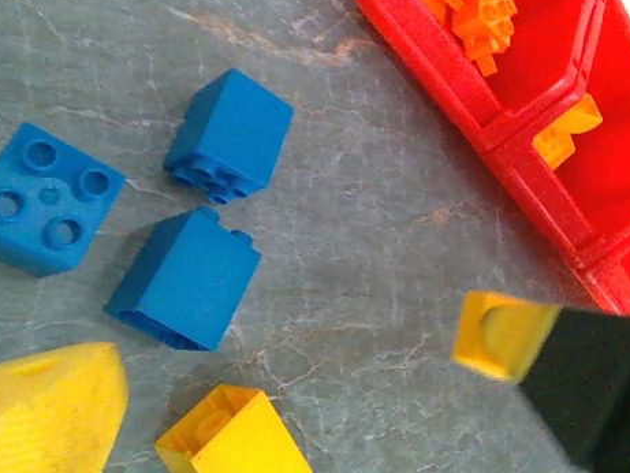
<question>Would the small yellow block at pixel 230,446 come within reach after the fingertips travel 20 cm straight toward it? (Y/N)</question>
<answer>Y</answer>
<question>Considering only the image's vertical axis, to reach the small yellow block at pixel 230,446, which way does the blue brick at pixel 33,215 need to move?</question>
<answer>down</answer>
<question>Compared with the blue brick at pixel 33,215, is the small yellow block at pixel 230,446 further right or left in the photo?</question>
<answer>right</answer>
